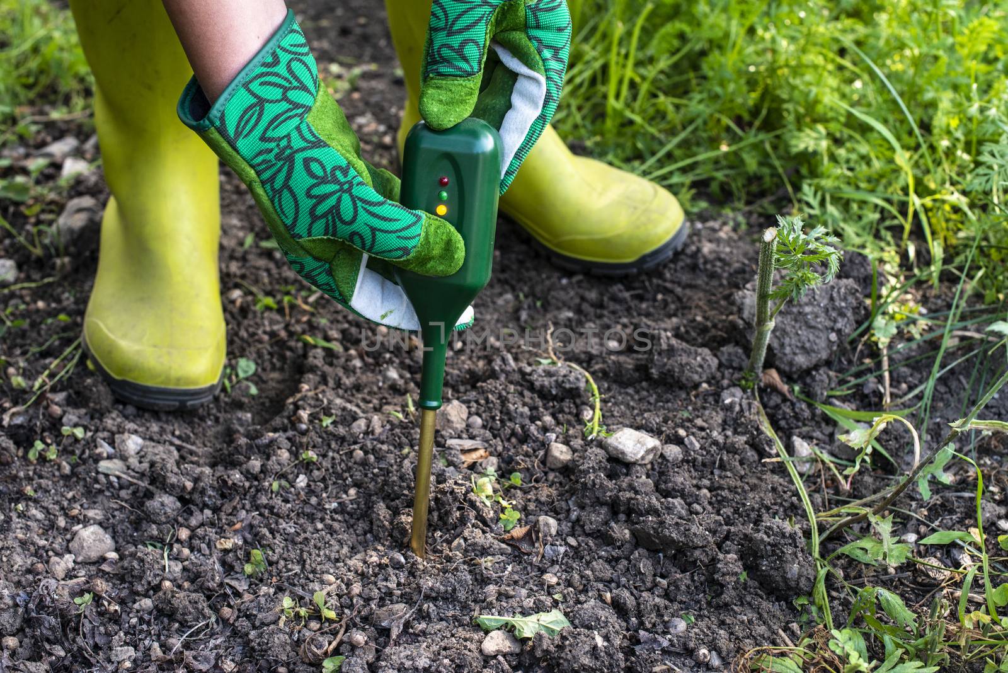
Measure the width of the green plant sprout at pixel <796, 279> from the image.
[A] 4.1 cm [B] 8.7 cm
[A]
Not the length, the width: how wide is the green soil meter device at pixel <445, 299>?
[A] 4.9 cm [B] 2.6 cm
[A]
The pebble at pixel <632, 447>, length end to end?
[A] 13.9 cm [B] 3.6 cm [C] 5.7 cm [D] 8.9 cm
[B]
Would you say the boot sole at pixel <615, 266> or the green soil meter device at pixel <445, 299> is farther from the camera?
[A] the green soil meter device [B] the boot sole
[B]
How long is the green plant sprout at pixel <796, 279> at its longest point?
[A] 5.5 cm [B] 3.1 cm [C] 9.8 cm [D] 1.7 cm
[C]
